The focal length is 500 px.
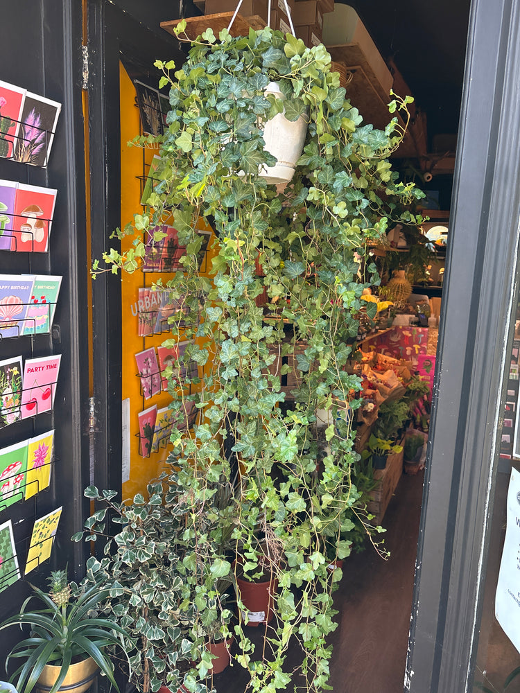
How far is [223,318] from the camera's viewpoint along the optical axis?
57.8 inches

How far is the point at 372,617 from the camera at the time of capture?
9.03 feet

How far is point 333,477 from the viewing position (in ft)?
4.68

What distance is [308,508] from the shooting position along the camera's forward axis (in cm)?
249

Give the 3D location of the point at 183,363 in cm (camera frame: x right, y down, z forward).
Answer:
(-26, 6, 171)

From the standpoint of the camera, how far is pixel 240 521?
1.49 meters

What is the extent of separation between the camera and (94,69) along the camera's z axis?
1.62m

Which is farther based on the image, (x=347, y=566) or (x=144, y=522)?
(x=347, y=566)

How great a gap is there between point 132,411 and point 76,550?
53 cm

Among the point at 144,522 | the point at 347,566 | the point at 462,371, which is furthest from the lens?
the point at 347,566

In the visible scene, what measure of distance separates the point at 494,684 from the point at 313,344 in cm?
88

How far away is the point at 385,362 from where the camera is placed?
498 cm

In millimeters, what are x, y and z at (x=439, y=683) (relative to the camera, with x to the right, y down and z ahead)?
(373, 702, 1047)

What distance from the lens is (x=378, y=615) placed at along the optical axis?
278 cm

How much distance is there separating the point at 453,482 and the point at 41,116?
1.46 m

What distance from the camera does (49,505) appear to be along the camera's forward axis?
1.67m

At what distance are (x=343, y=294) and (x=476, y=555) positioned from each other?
2.16ft

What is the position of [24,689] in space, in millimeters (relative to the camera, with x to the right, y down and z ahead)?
(-679, 991, 1450)

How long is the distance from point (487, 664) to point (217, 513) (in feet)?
2.74

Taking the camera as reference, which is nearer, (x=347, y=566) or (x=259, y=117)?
(x=259, y=117)

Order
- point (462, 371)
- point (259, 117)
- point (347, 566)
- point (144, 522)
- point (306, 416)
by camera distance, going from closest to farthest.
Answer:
point (462, 371)
point (259, 117)
point (306, 416)
point (144, 522)
point (347, 566)

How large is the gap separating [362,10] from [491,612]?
358 cm

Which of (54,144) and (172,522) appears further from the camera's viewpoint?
(172,522)
